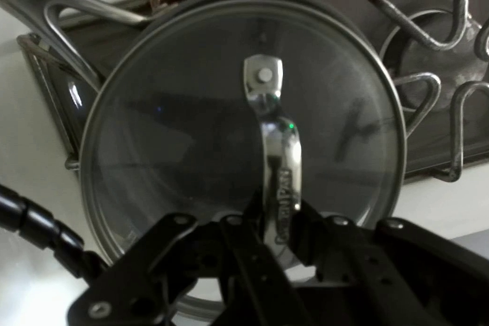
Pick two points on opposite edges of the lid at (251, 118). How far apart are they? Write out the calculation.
Real size ≈ 16.7 cm
Edge pixels: (83, 142), (397, 99)
Size in the image = √((397 − 83)² + (142 − 99)²) = 317 px
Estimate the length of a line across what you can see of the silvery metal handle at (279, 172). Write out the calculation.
Real size ≈ 8.4 cm
Edge pixels: (264, 55), (288, 238)
Size in the image = √((288 − 264)² + (238 − 55)²) = 185 px
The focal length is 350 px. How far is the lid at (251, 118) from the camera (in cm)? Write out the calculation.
Distance from the camera = focal length × real size / size in the image = 350 × 16.7 / 317 = 18.4 cm
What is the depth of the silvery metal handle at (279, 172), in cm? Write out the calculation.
Distance from the camera = focal length × real size / size in the image = 350 × 8.4 / 185 = 15.9 cm
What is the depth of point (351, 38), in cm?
17.1
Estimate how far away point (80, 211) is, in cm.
33.5
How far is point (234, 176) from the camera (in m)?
0.192
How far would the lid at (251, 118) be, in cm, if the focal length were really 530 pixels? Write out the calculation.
Distance from the camera = focal length × real size / size in the image = 530 × 16.7 / 317 = 27.9 cm
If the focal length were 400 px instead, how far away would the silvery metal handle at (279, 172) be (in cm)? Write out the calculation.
Distance from the camera = focal length × real size / size in the image = 400 × 8.4 / 185 = 18.2 cm
